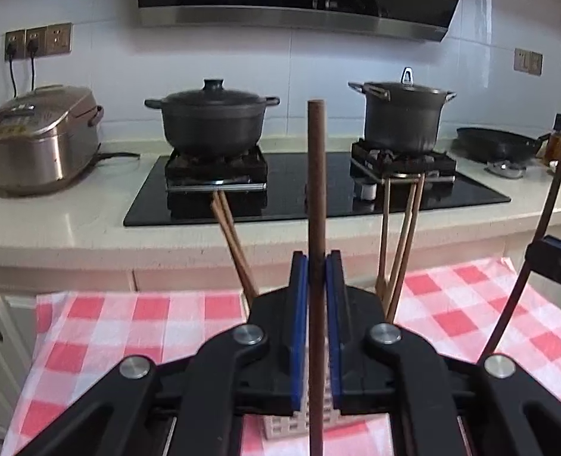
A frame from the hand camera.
The distance between the lens and point (105, 194) is 28 inches.
Point (132, 47) appears at a camera distance of 36 inches.
Point (535, 226) appears at a camera distance of 26 inches.
The real-world distance between point (307, 76) and point (333, 39) is approximately 6 inches.
Point (462, 10) lies at roughly 40 inches from the camera.
From the viewpoint of this photo, point (307, 76) is 41 inches away.
